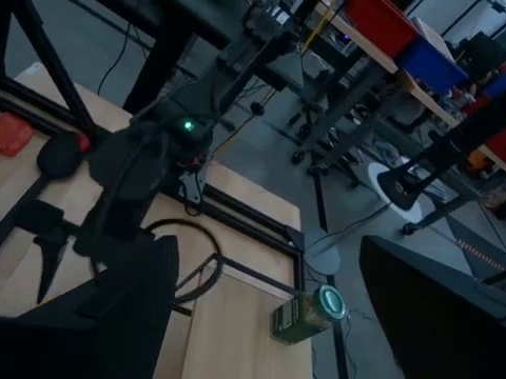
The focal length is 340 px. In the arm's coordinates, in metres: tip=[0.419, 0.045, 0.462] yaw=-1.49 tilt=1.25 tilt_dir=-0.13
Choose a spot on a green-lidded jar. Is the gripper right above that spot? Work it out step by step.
Green-lidded jar: pixel (312, 310)
Where the gripper would land: below the image
Error right in the image ≈ 0.242 m
Error up in the image ≈ 0.150 m
Image right, in the arm's axes = (cos(yaw), sin(yaw)) = (cos(-1.49), sin(-1.49)) = (0.081, -0.997)
Image up, in the arm's axes = (-sin(yaw), cos(yaw)) = (0.997, 0.081)
Move = error right × image right + error up × image up = 0.242 × (0.081, -0.997) + 0.150 × (0.997, 0.081) = (0.169, -0.229) m
Target = tip + move = (0.419, 0.045) + (0.169, -0.229) = (0.588, -0.184) m
Distance to move = √(0.169² + (-0.229)²) = 0.285 m
Lined up (within 0.02 m)? 0.285 ≥ 0.02, so no
